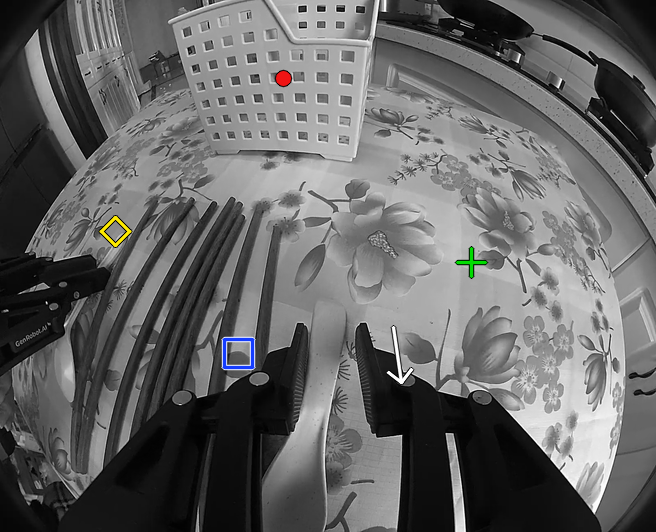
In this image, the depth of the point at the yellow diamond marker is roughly 170 mm.
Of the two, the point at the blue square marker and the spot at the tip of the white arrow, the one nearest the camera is the spot at the tip of the white arrow.
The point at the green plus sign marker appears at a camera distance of 156 mm.
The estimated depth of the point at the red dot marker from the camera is 138 mm.
